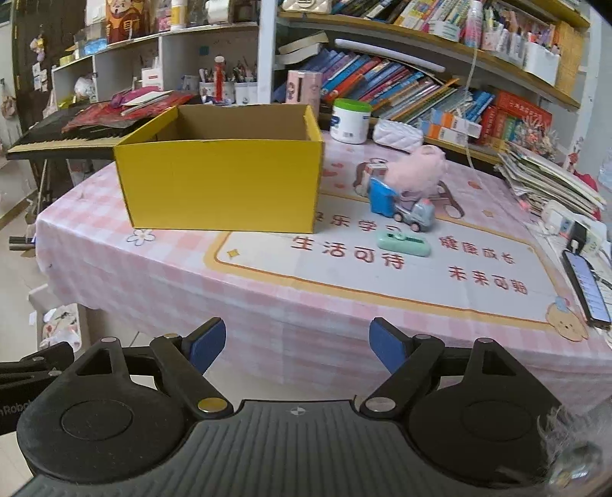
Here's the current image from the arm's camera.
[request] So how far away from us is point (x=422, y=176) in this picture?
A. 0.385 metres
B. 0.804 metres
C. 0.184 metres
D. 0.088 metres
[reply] A. 0.385 metres
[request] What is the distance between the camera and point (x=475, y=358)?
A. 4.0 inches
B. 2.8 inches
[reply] B. 2.8 inches
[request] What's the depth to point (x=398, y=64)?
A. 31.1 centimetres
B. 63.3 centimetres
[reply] B. 63.3 centimetres
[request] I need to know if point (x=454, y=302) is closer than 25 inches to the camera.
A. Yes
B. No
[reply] A. Yes
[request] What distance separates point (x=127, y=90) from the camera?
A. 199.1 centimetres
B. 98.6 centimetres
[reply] B. 98.6 centimetres
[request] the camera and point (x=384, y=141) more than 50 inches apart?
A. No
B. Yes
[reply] A. No
